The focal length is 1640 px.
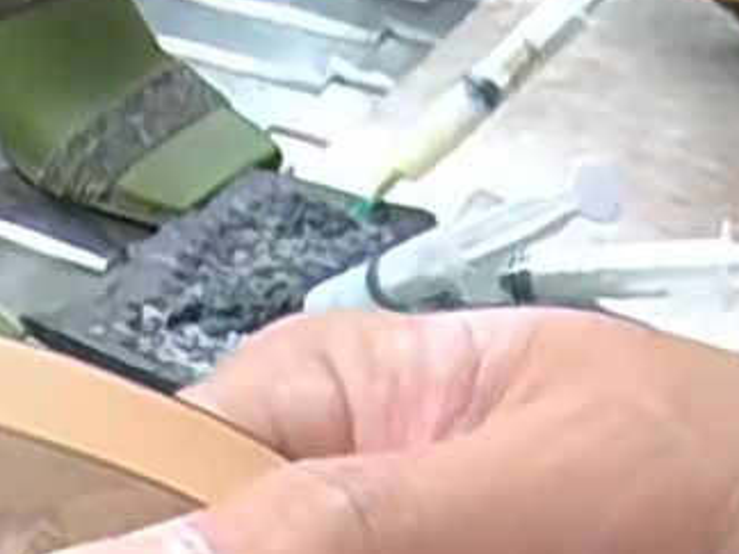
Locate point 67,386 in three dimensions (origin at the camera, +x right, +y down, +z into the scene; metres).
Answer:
(-0.034, 0.012, 0.181)

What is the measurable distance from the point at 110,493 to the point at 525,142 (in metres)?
0.524

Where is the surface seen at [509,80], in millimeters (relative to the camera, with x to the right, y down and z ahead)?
(47, -66, 565)

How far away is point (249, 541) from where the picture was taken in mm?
159

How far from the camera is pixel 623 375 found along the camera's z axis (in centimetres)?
18.7

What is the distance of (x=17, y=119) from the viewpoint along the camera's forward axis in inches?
28.42

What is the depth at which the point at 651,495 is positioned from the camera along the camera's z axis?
172 mm

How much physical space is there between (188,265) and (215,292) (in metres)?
0.016

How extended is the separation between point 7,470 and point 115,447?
1.4 centimetres

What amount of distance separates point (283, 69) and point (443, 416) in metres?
0.687

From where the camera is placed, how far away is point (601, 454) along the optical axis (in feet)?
0.570

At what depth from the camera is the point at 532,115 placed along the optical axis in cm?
70.0

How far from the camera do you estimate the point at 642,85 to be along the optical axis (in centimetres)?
72.7

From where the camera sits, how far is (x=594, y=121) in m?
0.698

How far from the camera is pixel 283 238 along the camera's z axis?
1.793 ft

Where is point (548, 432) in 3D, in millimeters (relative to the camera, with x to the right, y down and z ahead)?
(19, 17, 176)

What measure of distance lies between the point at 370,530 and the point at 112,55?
573 mm
